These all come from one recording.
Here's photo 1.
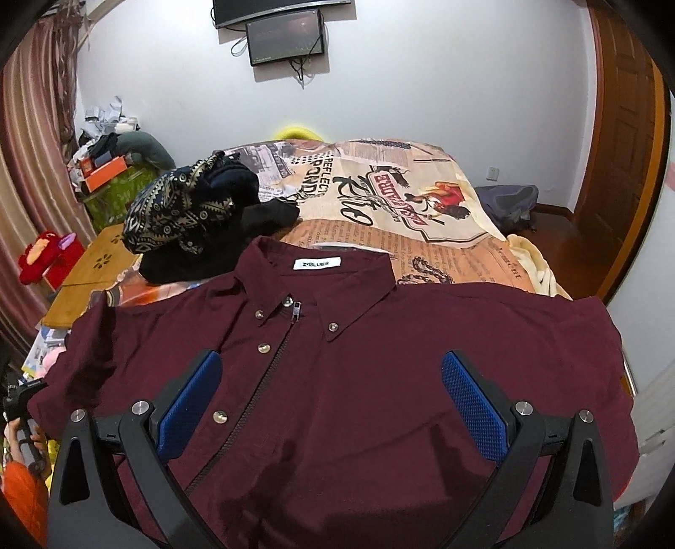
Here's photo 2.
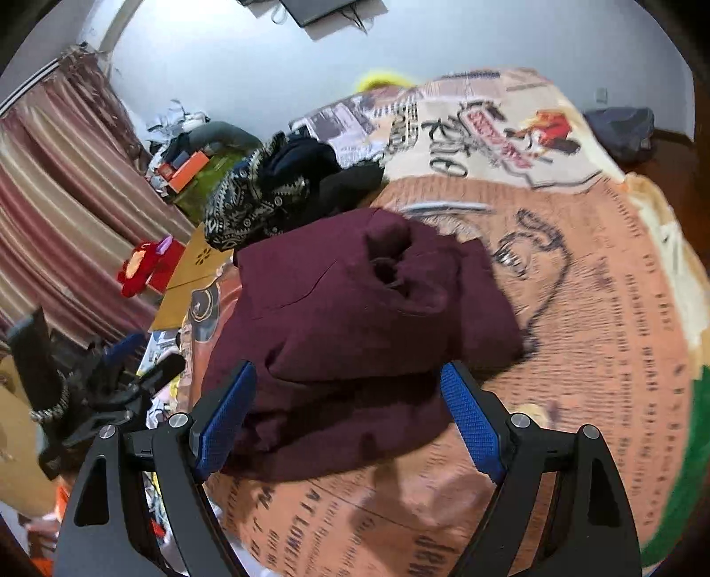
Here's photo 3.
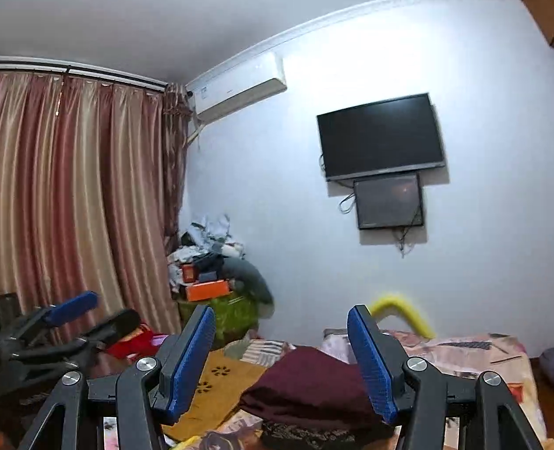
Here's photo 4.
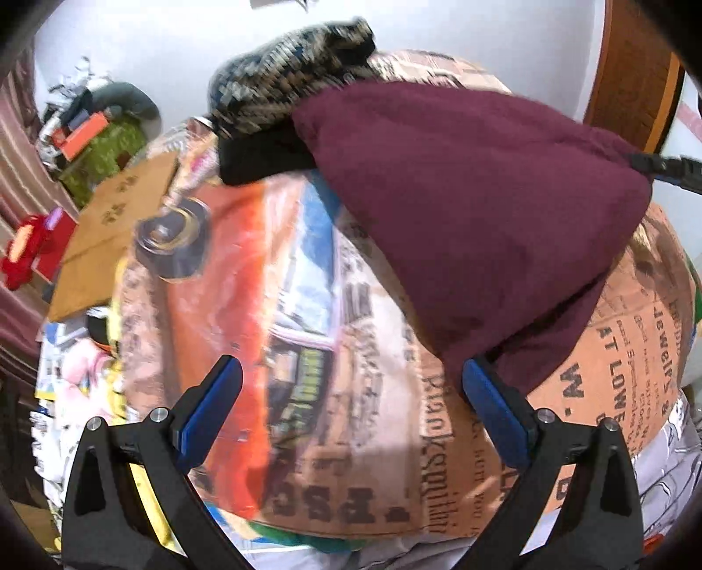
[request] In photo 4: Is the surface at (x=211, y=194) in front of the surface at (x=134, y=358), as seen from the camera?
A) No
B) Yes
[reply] A
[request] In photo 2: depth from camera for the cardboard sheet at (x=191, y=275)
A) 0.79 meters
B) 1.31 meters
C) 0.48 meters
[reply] A
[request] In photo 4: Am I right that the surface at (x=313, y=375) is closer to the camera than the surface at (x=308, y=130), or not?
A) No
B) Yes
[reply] B
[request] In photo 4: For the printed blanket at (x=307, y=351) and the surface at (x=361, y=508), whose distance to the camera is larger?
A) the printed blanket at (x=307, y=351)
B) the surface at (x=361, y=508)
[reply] A
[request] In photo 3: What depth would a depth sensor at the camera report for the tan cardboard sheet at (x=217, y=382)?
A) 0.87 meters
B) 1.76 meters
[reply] A
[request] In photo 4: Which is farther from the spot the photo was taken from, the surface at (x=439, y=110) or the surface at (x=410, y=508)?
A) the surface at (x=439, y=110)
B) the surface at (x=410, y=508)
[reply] A
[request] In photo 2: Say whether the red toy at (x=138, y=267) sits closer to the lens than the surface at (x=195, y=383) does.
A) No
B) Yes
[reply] A
